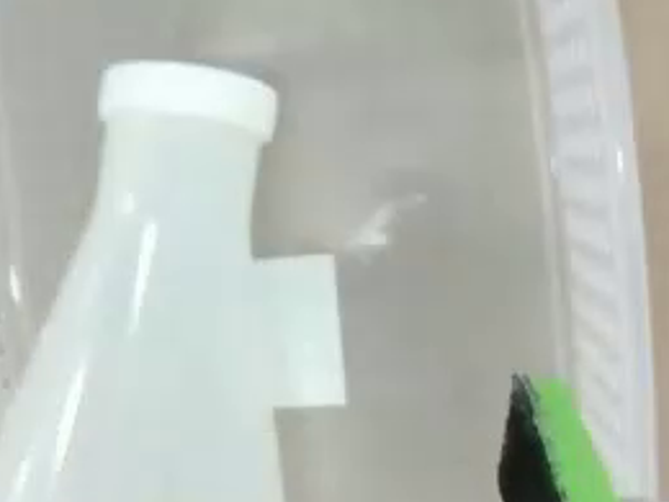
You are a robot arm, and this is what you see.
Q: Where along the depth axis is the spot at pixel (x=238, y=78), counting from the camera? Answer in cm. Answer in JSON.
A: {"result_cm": 25.8}
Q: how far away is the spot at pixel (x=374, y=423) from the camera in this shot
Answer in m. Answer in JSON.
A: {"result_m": 0.312}
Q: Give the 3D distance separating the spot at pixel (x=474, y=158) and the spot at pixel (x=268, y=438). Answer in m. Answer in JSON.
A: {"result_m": 0.110}
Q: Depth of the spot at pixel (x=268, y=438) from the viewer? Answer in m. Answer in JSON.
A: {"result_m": 0.273}
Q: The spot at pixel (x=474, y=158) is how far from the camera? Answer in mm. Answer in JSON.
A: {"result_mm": 298}
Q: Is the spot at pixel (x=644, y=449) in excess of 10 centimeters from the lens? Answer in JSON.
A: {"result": true}
